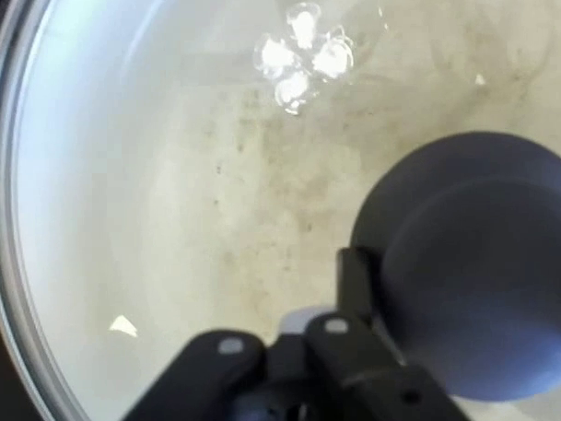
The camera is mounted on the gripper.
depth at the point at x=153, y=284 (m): 0.269
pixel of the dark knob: x=486, y=263
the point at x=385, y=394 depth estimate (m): 0.095
